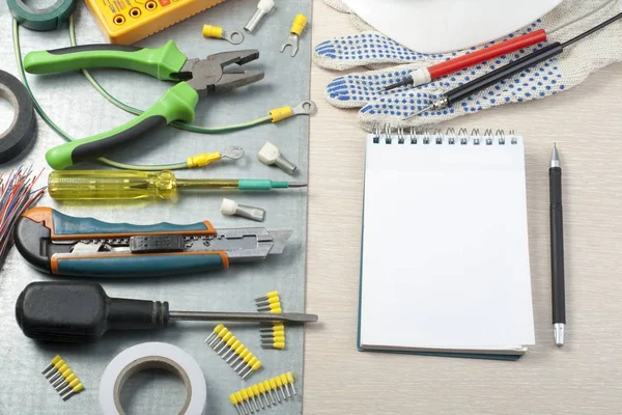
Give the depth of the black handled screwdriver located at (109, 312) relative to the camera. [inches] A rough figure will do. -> The depth of the black handled screwdriver located at (109, 312) is 35 inches.
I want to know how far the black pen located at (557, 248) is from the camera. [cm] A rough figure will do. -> The estimated depth of the black pen located at (557, 248) from the camera is 94 centimetres.
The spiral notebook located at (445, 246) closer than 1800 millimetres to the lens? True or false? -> true
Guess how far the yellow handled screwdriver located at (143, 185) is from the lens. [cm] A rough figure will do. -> The range from the camera to the yellow handled screwdriver located at (143, 185) is 94 centimetres.
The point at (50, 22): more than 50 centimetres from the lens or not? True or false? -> true
